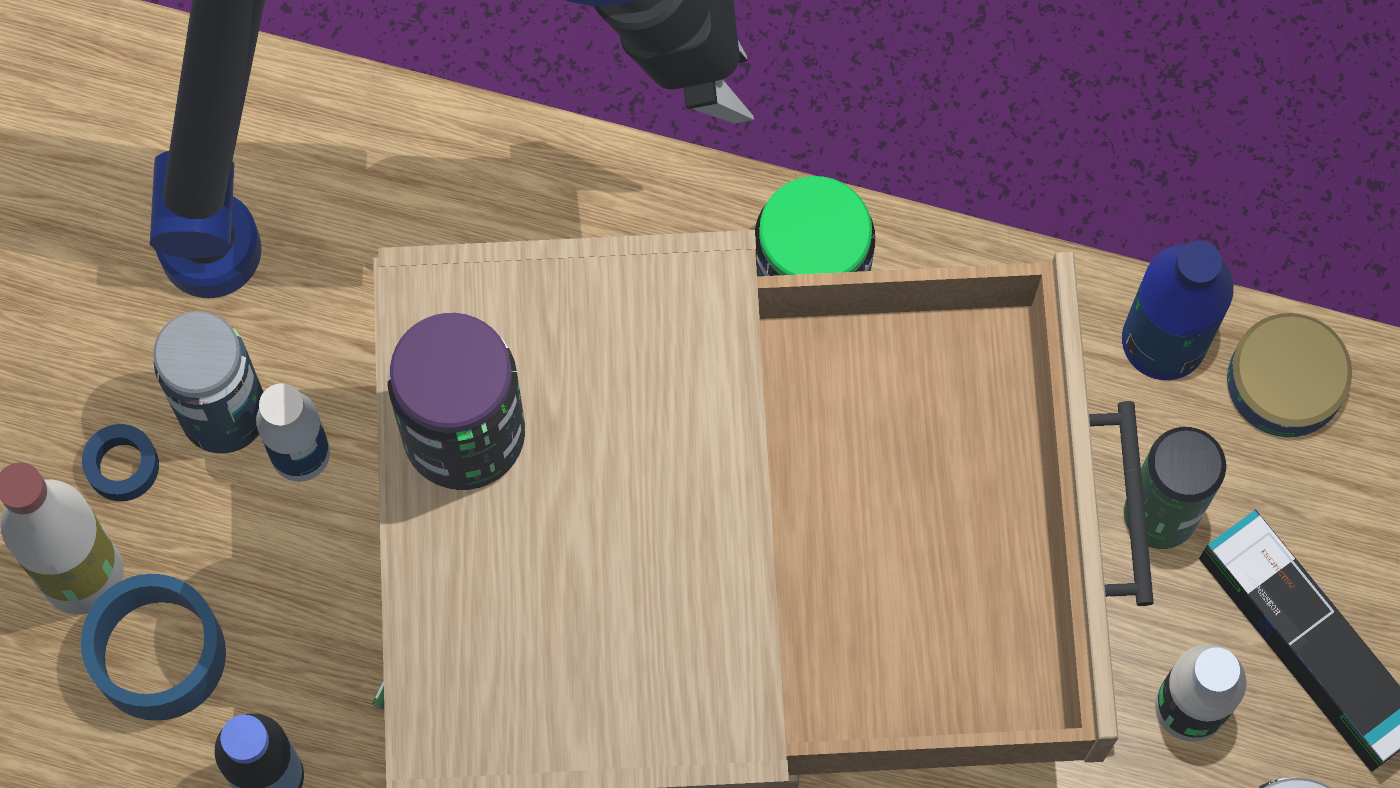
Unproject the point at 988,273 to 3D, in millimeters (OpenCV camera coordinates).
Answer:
(186, -77, 2120)

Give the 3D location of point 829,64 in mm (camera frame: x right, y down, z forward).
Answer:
(130, -331, 3316)

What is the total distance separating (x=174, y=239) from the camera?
7.510 feet

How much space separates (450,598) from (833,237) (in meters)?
0.441

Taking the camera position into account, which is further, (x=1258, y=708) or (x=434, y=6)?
(x=434, y=6)

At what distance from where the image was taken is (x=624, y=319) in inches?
81.83

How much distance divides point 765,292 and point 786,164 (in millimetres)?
1171

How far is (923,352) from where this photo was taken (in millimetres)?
2169

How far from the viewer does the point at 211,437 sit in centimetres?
231.4

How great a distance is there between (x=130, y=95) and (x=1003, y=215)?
1.101 meters

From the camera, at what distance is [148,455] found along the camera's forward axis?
7.670ft

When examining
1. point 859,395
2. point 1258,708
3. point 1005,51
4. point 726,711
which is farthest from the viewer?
point 1005,51

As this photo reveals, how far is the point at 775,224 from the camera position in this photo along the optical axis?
2.306 m

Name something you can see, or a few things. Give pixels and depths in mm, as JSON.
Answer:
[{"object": "bottle", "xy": [292, 433], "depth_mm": 2261}]

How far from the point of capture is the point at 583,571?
2.030m

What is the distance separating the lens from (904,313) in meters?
2.177

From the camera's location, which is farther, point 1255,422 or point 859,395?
point 1255,422

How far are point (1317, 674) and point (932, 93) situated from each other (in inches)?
45.70
